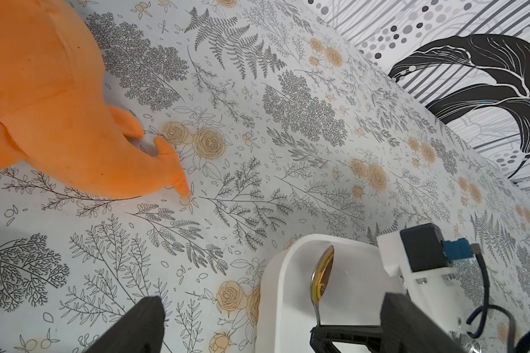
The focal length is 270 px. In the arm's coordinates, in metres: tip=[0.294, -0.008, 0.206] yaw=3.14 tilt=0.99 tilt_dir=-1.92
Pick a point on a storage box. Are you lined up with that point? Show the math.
Storage box: at (268, 306)
Where the gripper would land if lowered vertically: (173, 295)
Gap right in the picture ~ 0.082 m
Gap up in the picture ~ -0.009 m
Picture right, in the arm's axes = (cos(yaw), sin(yaw)) = (cos(3.14), sin(3.14)) = (-1.000, 0.002)
Picture up, in the arm's axes = (-sin(yaw), cos(yaw)) = (-0.002, -1.000)
Move = gap right * picture right + gap up * picture up = 0.082 * (-1.000, 0.002) + (-0.009) * (-0.002, -1.000) = (-0.082, 0.009) m
New position = tip + move = (0.294, -0.008) + (-0.082, 0.009) = (0.212, 0.001) m
Distance to move = sqrt((-0.082)**2 + 0.009**2) = 0.082 m
Lined up (within 0.02 m)? 0.082 >= 0.02, so no
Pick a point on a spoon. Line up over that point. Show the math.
Spoon: at (321, 277)
Where the gripper would land if lowered vertically: (173, 295)
Gap right in the picture ~ 0.131 m
Gap up in the picture ~ 0.014 m
Picture right, in the arm's axes = (cos(yaw), sin(yaw)) = (cos(3.14), sin(3.14)) = (-1.000, 0.002)
Picture up, in the arm's axes = (-sin(yaw), cos(yaw)) = (-0.002, -1.000)
Move = gap right * picture right + gap up * picture up = 0.131 * (-1.000, 0.002) + 0.014 * (-0.002, -1.000) = (-0.131, -0.014) m
New position = tip + move = (0.294, -0.008) + (-0.131, -0.014) = (0.163, -0.022) m
Distance to move = sqrt((-0.131)**2 + (-0.014)**2) = 0.132 m
Already lined up (within 0.02 m)? 0.132 >= 0.02, so no
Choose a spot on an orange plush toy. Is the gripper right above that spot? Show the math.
Orange plush toy: at (19, 79)
Where the gripper would land if lowered vertically: (173, 295)
Gap right in the picture ~ -0.136 m
Gap up in the picture ~ 0.131 m
Picture right, in the arm's axes = (cos(yaw), sin(yaw)) = (cos(3.14), sin(3.14)) = (-1.000, 0.002)
Picture up, in the arm's axes = (-sin(yaw), cos(yaw)) = (-0.002, -1.000)
Move = gap right * picture right + gap up * picture up = -0.136 * (-1.000, 0.002) + 0.131 * (-0.002, -1.000) = (0.136, -0.131) m
New position = tip + move = (0.294, -0.008) + (0.136, -0.131) = (0.430, -0.139) m
Distance to move = sqrt(0.136**2 + (-0.131)**2) = 0.189 m
Lined up (within 0.02 m)? 0.189 >= 0.02, so no
